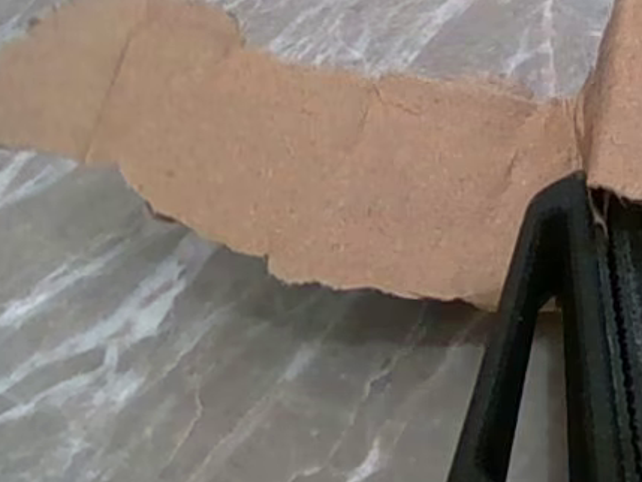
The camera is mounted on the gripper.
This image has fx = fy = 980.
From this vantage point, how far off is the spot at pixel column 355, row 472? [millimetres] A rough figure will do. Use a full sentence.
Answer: The spot at pixel column 355, row 472 appears at a camera distance of 134 mm.
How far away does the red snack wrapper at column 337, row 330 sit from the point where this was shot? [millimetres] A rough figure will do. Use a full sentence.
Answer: The camera can't see the red snack wrapper from here.
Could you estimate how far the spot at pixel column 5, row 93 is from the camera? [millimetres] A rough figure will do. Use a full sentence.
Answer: The distance between the lens and the spot at pixel column 5, row 93 is 148 mm.
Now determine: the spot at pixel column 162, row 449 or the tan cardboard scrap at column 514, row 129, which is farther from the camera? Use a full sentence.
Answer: Comparing the tan cardboard scrap at column 514, row 129 and the spot at pixel column 162, row 449, the more distant object is the spot at pixel column 162, row 449.
